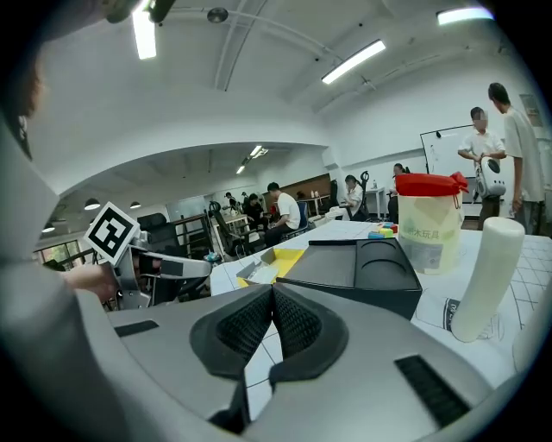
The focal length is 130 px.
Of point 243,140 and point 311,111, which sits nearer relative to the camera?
point 243,140

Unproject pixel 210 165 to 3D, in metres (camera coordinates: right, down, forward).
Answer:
(-2.525, -2.055, 4.538)

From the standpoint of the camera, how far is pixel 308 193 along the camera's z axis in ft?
14.537

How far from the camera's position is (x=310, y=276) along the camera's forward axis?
0.255 metres

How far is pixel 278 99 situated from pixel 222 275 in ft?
12.261

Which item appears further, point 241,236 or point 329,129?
point 329,129

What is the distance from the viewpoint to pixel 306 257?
0.342 metres

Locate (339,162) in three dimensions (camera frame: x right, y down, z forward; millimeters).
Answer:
(1860, -1617, 3395)

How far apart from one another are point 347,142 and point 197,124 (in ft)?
11.651

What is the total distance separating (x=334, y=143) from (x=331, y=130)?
15.89 inches

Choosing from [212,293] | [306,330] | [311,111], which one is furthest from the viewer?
[311,111]

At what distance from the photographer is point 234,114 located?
6.847 ft

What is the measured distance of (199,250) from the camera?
1797 millimetres

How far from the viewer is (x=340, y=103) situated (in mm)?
2671

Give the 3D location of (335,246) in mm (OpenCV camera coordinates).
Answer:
(179, 83, 360)

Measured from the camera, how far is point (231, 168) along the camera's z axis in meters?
5.086

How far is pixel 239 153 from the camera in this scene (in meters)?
4.425

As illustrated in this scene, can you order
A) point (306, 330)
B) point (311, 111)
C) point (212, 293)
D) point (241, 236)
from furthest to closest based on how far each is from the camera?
1. point (311, 111)
2. point (241, 236)
3. point (212, 293)
4. point (306, 330)

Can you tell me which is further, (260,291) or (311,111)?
(311,111)

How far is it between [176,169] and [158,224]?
13.511ft

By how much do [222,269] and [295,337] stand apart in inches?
20.10

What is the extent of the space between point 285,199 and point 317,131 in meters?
2.688

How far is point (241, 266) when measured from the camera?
1.646 feet
